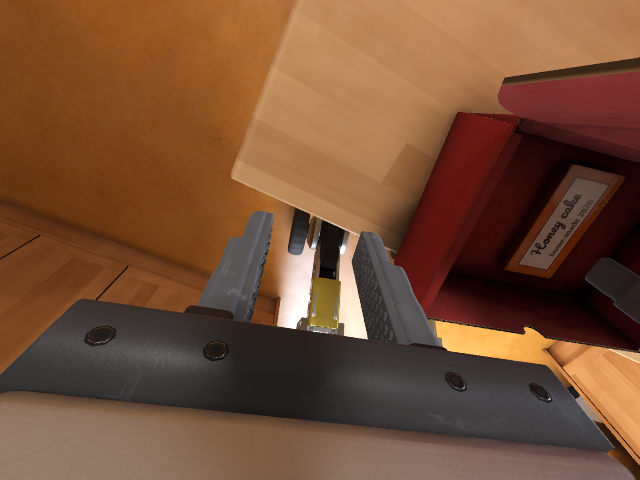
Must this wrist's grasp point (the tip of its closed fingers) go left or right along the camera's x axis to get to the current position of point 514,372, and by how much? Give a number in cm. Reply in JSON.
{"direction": "right", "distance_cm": 4.9}

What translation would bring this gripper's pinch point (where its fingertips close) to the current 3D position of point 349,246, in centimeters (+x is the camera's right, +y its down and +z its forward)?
(13.8, 3.1, 118.2)

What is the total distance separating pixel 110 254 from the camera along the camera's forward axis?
1.221m

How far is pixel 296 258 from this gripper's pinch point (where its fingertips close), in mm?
1215

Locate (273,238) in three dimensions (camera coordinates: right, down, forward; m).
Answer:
(-0.208, -0.007, 1.304)

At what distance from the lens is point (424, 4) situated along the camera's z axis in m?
0.209

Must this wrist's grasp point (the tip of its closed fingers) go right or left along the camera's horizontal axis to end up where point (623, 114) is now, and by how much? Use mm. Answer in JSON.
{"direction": "right", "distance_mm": 110}

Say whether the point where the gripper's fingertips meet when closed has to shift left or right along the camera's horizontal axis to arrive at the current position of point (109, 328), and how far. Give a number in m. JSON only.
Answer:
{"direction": "left", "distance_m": 0.037}

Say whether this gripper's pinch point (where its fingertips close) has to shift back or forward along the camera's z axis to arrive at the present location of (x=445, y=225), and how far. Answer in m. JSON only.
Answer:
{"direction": "forward", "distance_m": 0.075}

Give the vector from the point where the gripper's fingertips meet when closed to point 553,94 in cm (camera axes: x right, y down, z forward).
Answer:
(8.2, -4.9, -5.4)

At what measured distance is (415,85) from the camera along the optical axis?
235mm

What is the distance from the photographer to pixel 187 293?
121.4 centimetres

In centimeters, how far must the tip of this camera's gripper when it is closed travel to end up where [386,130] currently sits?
14.8

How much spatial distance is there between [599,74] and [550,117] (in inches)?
3.56

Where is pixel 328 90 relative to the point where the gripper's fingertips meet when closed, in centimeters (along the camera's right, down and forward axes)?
(1.0, -12.0, 8.2)

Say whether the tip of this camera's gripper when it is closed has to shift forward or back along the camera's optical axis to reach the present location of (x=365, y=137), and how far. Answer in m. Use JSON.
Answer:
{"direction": "forward", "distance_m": 0.101}

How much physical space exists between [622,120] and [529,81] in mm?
54

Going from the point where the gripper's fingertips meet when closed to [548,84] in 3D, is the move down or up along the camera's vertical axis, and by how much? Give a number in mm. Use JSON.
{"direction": "up", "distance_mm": 46}

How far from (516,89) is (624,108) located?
0.105 feet

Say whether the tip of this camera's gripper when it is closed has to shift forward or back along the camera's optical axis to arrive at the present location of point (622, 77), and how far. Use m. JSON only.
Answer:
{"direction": "back", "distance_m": 0.085}
